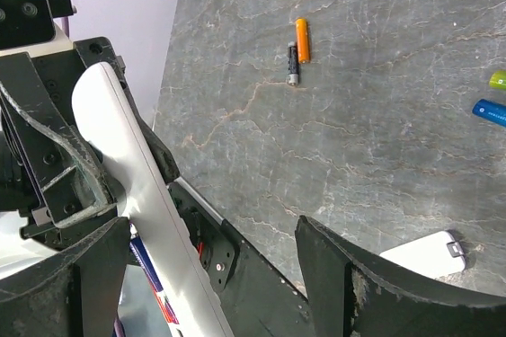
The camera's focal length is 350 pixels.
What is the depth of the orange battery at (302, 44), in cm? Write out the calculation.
Physical size ≈ 4.4 cm
Edges: (301, 18), (304, 62)
Size in pixels = √((304 - 301)² + (62 - 18)²) = 44 px
Distance from the camera = focal length × physical size / size in pixels = 350 × 4.4 / 44 = 35.0 cm
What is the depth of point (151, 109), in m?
0.713
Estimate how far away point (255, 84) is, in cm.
40.9
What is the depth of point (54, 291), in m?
0.080
